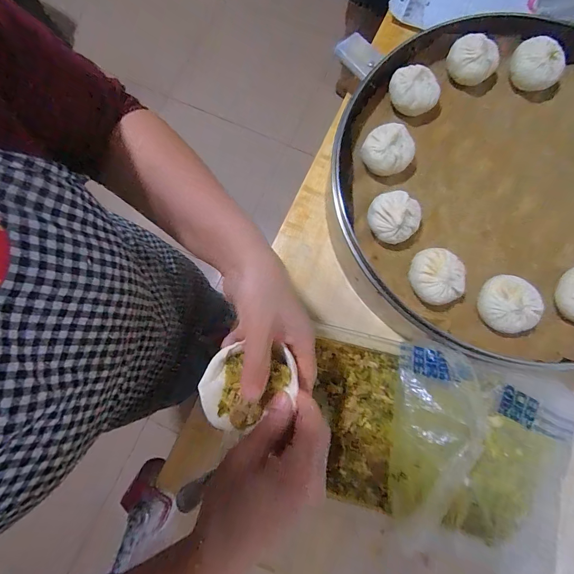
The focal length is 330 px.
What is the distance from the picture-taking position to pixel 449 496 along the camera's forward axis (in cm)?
32.0

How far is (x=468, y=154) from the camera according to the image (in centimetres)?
40.9

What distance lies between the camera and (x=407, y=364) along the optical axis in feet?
1.106

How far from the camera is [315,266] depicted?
46.9 cm

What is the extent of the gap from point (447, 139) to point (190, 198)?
13.50 inches

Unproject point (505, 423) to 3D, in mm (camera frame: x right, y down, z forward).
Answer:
(213, 131, 325)

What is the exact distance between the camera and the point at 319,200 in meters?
0.475

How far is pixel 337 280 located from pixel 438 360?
0.559ft

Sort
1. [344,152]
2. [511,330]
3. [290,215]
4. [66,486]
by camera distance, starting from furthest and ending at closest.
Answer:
[66,486] → [290,215] → [344,152] → [511,330]

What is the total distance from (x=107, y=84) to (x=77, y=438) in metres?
0.276

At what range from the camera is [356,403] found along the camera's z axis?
374mm

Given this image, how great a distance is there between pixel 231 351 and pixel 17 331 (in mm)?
134

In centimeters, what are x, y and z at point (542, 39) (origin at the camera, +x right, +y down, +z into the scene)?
(32.6, -31.5, 38.6)

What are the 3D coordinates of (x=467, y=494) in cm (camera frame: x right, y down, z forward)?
(17.1, 19.3, 31.9)

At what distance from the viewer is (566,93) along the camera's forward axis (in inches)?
15.97

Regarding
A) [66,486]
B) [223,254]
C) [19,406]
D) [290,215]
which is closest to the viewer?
[19,406]

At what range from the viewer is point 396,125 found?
0.381m

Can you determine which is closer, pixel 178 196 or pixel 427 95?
pixel 178 196

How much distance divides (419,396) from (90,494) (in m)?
0.742

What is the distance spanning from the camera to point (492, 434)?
12.78 inches

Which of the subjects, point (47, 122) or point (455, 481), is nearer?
point (47, 122)

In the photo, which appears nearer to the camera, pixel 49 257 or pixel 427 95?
pixel 49 257

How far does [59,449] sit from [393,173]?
1.327 feet
